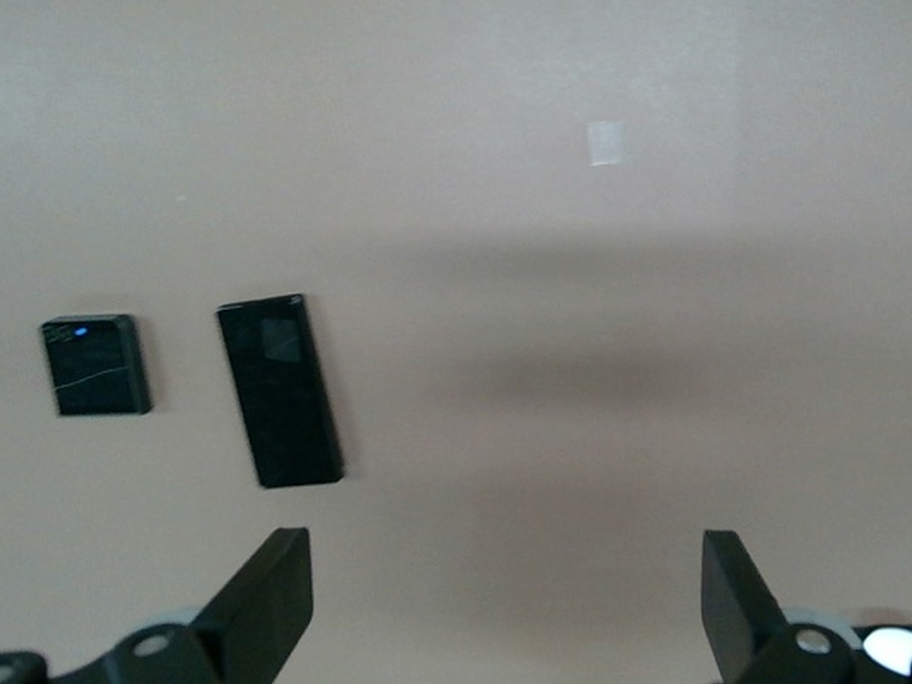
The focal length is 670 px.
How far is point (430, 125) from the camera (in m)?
0.48
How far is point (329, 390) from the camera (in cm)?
53.2
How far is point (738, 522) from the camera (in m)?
0.53
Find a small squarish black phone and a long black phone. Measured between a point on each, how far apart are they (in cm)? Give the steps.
Small squarish black phone: pixel (98, 368), depth ~ 53.2 cm
Long black phone: pixel (279, 390), depth ~ 52.4 cm
Difference across the image ~ 15.2 cm
Depth difference = 53.2 - 52.4 = 0.8 cm
Total distance = sqrt(difference across the image**2 + depth difference**2) = sqrt(15.2**2 + 0.8**2) = 15.2 cm
